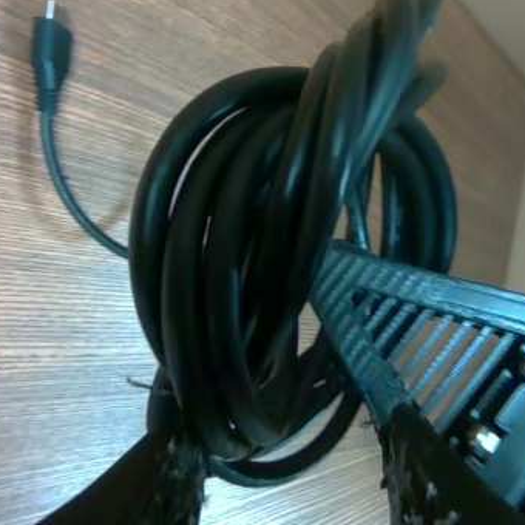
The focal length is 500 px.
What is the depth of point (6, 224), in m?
0.245
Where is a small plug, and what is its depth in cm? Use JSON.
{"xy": [51, 36], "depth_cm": 24.4}
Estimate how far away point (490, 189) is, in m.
0.686
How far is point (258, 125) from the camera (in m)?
0.114
